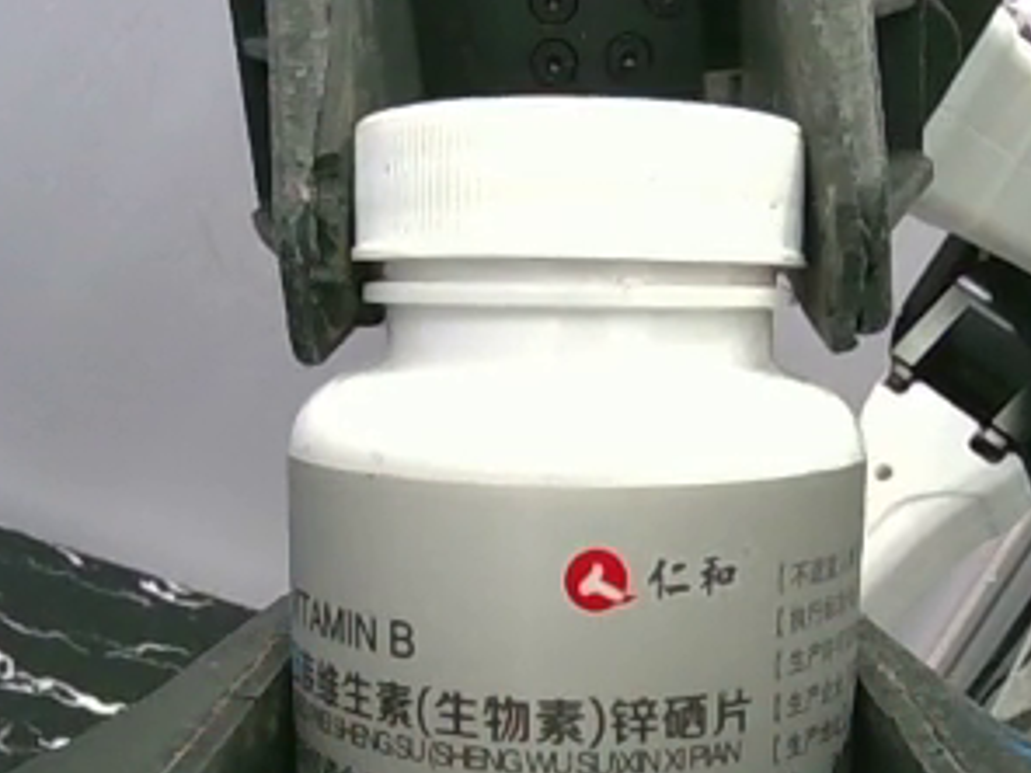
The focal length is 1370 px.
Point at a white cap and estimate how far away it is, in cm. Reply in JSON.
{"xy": [642, 179], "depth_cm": 10.1}
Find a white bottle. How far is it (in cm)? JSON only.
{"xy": [583, 524], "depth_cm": 9.8}
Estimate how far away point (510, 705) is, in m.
0.100
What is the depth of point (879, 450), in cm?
51.4
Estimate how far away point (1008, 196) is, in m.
0.399
